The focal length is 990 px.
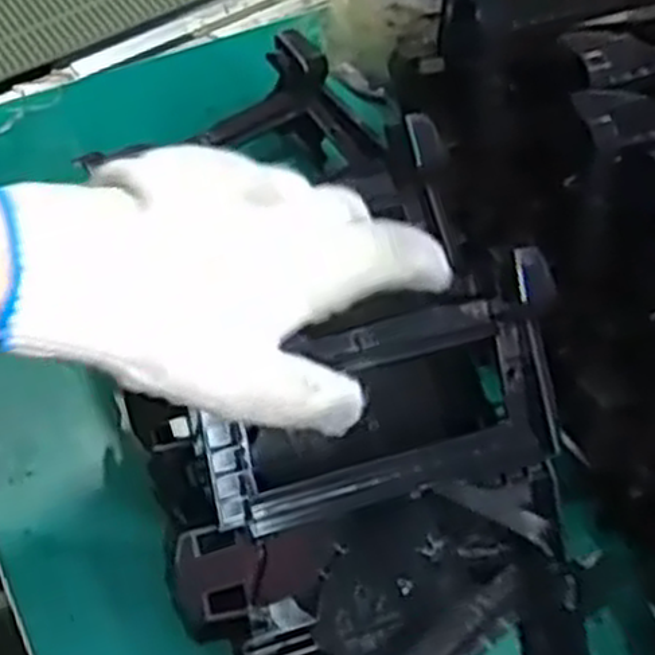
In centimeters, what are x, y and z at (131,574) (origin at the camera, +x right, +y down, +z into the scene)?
(-9.6, 12.0, 48.2)

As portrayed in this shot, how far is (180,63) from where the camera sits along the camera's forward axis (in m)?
0.661

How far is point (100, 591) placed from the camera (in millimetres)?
476

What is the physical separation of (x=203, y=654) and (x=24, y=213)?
0.242 metres

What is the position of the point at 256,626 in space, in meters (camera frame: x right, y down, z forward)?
(-0.031, 0.125, 0.427)

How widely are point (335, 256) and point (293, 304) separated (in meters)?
0.024

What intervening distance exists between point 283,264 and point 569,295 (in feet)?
0.657

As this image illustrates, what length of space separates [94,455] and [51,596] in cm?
7.2

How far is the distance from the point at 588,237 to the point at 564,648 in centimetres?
18.8

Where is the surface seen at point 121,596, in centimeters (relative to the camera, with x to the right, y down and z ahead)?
(-10.0, 13.0, 47.7)

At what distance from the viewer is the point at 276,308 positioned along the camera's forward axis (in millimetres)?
353

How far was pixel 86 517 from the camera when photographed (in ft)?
1.609

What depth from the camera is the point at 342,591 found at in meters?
0.448

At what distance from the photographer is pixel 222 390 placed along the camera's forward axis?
0.344 metres

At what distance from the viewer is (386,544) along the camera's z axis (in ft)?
1.500

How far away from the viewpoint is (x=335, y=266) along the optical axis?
0.363 metres

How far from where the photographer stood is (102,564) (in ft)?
1.580
